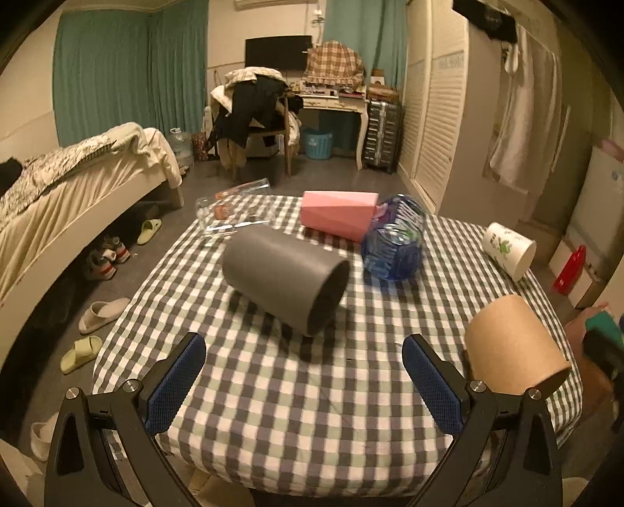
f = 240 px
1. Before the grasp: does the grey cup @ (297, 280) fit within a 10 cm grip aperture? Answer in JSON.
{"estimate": true}
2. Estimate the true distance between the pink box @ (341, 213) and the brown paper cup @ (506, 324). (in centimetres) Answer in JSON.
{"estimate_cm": 21.7}
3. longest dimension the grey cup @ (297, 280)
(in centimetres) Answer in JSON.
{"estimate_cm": 11.3}
